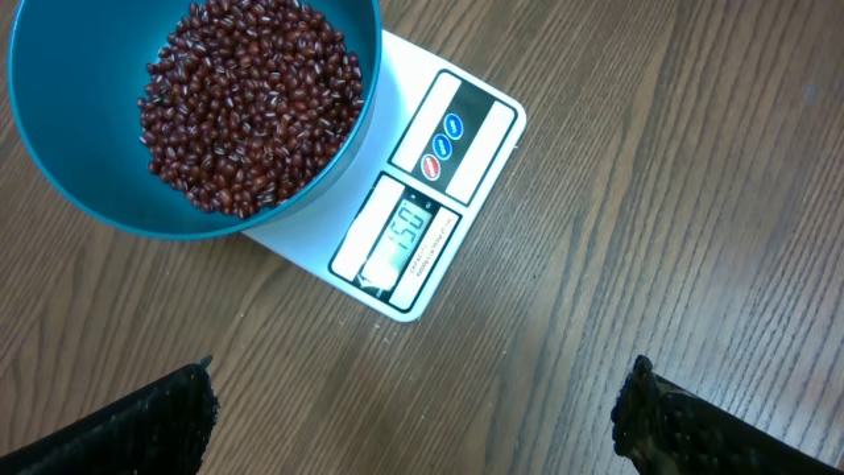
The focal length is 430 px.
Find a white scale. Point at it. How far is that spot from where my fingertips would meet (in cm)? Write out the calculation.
Where the fingertips would meet: pixel (419, 390), depth ≈ 9.5 cm
White scale: pixel (373, 236), depth ≈ 25.4 cm
Forward = object depth - fingertip depth = 25.4 - 9.5 = 15.9 cm
Right of the fingertips ≈ -2.9 cm
Down from the fingertips ≈ -3.5 cm
Straight-line distance = √(forward² + right² + down²) = √(15.9² + (-2.9)² + (-3.5)²) = 16.5 cm
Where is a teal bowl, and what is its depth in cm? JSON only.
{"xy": [86, 44], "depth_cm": 21.3}
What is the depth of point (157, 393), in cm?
7.7
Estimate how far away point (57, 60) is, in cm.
20.2
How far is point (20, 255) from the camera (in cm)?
28.3
